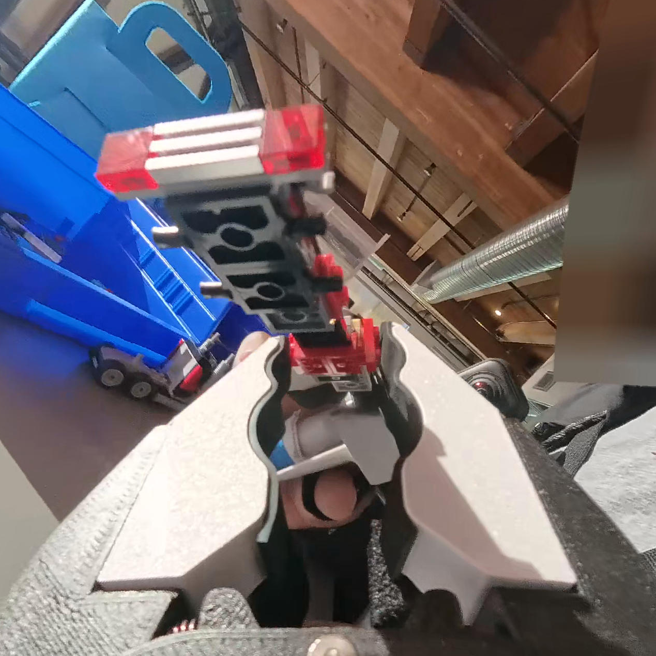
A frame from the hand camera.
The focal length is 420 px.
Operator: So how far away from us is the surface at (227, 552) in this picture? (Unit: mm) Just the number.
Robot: 63
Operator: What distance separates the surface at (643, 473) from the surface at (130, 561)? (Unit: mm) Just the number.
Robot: 276
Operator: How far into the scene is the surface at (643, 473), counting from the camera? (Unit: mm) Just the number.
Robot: 230
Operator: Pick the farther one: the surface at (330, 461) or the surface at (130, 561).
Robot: surface at (330, 461)
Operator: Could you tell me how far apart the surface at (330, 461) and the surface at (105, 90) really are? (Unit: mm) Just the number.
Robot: 697
